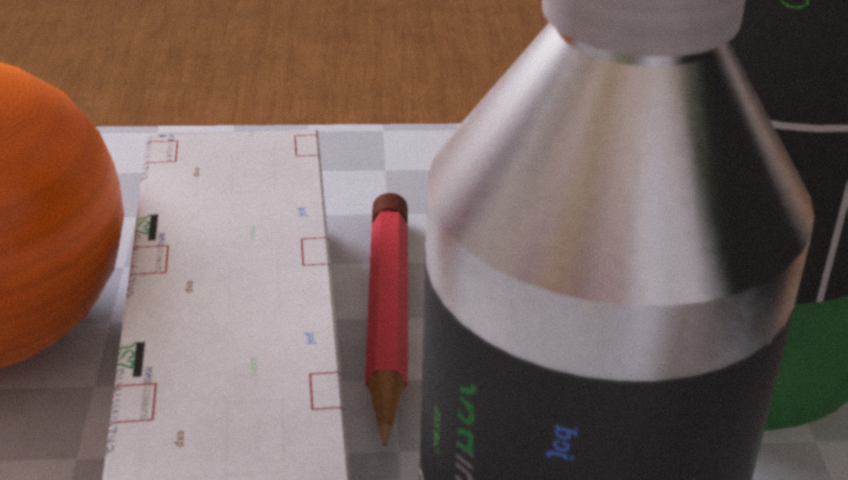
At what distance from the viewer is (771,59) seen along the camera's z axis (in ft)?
0.819

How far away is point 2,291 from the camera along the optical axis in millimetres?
281

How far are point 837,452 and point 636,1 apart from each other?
170 mm

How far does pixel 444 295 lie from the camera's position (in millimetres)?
202

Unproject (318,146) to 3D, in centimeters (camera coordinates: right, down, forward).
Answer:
(-3.0, -2.6, 34.6)

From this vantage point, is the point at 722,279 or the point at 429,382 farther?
the point at 429,382

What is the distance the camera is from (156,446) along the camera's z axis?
0.248 metres

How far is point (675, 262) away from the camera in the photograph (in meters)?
0.180

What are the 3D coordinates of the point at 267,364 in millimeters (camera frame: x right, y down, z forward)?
(-34, 27, 269)

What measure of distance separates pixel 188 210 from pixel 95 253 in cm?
2.9

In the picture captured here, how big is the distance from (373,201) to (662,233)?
0.214 meters

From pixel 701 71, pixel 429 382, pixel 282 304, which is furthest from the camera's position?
pixel 282 304

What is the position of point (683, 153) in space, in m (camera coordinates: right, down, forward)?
(0.038, -0.013, 0.180)

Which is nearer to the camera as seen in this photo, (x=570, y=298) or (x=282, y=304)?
(x=570, y=298)

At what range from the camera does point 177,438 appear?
250 millimetres

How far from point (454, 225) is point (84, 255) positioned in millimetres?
133

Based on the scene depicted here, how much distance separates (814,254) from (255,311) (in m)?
0.127

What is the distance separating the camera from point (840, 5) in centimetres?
24.0

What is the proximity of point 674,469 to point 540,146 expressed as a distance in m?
0.059

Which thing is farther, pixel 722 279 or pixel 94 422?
pixel 94 422

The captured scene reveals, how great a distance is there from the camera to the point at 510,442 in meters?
0.203

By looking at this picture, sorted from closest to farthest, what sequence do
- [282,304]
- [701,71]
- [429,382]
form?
1. [701,71]
2. [429,382]
3. [282,304]

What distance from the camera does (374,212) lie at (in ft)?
1.205
